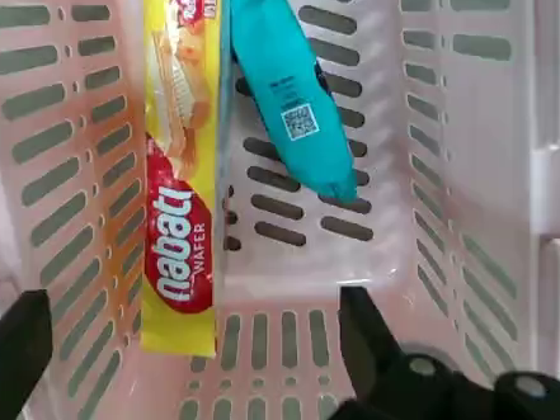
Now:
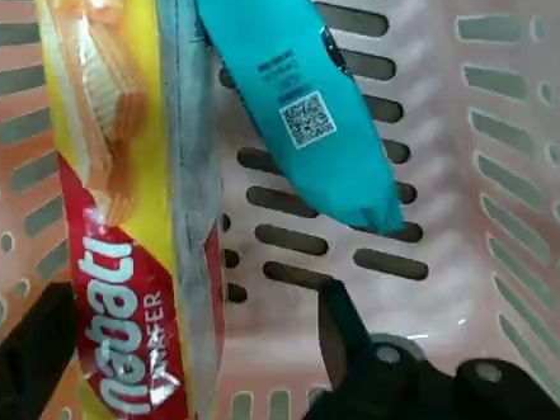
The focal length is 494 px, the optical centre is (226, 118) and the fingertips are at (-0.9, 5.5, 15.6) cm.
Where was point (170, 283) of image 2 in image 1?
[210, 219]
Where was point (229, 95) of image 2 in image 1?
[245, 101]
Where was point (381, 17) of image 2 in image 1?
[355, 52]
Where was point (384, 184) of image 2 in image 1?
[347, 170]
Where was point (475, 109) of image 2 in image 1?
[412, 124]
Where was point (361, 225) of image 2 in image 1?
[329, 195]
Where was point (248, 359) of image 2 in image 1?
[239, 291]
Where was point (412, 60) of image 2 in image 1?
[373, 85]
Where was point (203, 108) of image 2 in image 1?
[227, 109]
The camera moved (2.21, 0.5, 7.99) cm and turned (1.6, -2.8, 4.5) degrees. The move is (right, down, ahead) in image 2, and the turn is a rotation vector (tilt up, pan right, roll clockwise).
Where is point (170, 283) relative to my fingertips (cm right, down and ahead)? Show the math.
Match in image 1: (210, 219)
Lens distortion: small
Corrected for the turn = (210, 219) rotated by (-1.6, 2.8, -4.5) degrees = (243, 233)
Shift in x = 243 - 170 = 73 px
Pixels from centre = 243 - 226 = 17 px
Depth = (focal length * move right - pixels from centre * move ahead) / shift = (494 * 2.21 - 17 * 7.99) / 73 = (1091.74 - 135.83) / 73 = 955.91 / 73 = 13.1 cm
Right of the camera = (x - centre x) * depth / focal length = (170 - 226) * 13.1 / 494 = -1.5 cm
Down from the camera = (y - centre y) * depth / focal length = (283 - 118) * 13.1 / 494 = 4.4 cm
Offset = (right, down, depth) - fingertips = (-1.5, 4.4, 13.1) - (-0.9, 5.5, 15.6) = (-0.6, -1.1, -2.5) cm
Between the fingers? maybe
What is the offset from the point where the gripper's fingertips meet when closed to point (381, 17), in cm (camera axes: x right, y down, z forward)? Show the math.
Match in image 1: (355, 52)
Lens distortion: small
Corrected for the turn = (355, 52) rotated by (-1.6, 2.8, -4.5) degrees = (375, 54)
Shift in y = 54 - 17 = 37 px
Pixels from centre = 54 - 118 = -64 px
Depth = (focal length * move down - pixels from centre * move ahead) / shift = (494 * 0.5 - (-64) * 7.99) / 37 = (247 - (-511.36)) / 37 = 758.36 / 37 = 20.5 cm
Right of the camera = (x - centre x) * depth / focal length = (381 - 226) * 20.5 / 494 = 6.4 cm
Down from the camera = (y - centre y) * depth / focal length = (17 - 118) * 20.5 / 494 = -4.2 cm
Offset = (right, down, depth) - fingertips = (6.4, -4.2, 20.5) - (-0.9, 5.5, 15.6) = (7.3, -9.7, 4.9) cm
Between the fingers? no
